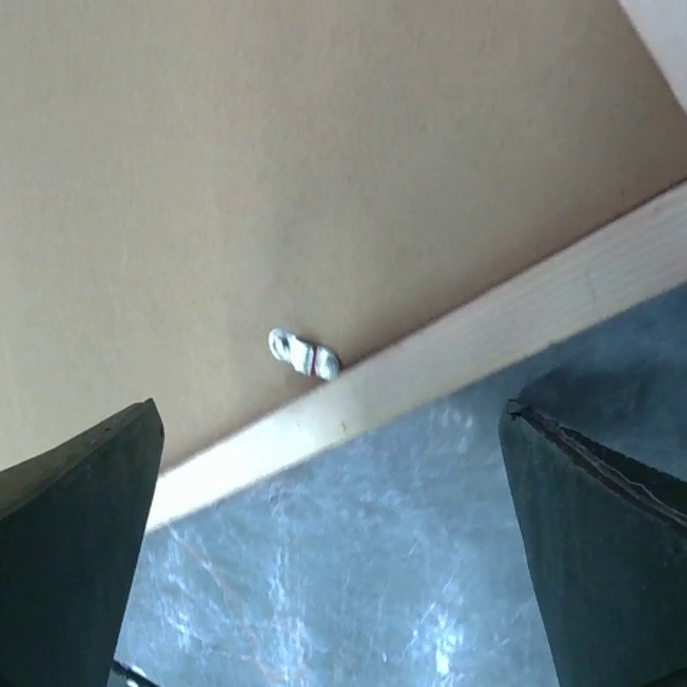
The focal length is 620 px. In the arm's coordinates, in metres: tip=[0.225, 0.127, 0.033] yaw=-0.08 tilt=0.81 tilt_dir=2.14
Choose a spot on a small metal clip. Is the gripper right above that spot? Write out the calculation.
Small metal clip: at (311, 358)
Where the gripper would land: (374, 389)
Gap right in the image ≈ -0.021 m
Gap up in the image ≈ 0.005 m
Image right, in the arm's axes = (cos(yaw), sin(yaw)) = (cos(-0.08), sin(-0.08)) = (0.997, -0.080)
Image up, in the arm's axes = (-sin(yaw), cos(yaw)) = (0.080, 0.997)
Move = gap right × image right + gap up × image up = -0.021 × (0.997, -0.080) + 0.005 × (0.080, 0.997) = (-0.021, 0.007) m
Target = tip + move = (0.225, 0.127) + (-0.021, 0.007) = (0.204, 0.134) m
Length of the move = √((-0.021)² + 0.007²) = 0.022 m
Lined up (within 0.02 m)? 0.022 ≥ 0.02, so no
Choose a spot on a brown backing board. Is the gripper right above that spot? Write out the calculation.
Brown backing board: at (83, 186)
Where the gripper would land: (374, 389)
Gap right in the image ≈ -0.114 m
Gap up in the image ≈ 0.052 m
Image right, in the arm's axes = (cos(yaw), sin(yaw)) = (cos(-0.08), sin(-0.08)) = (0.997, -0.080)
Image up, in the arm's axes = (-sin(yaw), cos(yaw)) = (0.080, 0.997)
Move = gap right × image right + gap up × image up = -0.114 × (0.997, -0.080) + 0.052 × (0.080, 0.997) = (-0.109, 0.061) m
Target = tip + move = (0.225, 0.127) + (-0.109, 0.061) = (0.116, 0.188) m
Length of the move = √((-0.109)² + 0.061²) = 0.125 m
Lined up (within 0.02 m)? 0.125 ≥ 0.02, so no
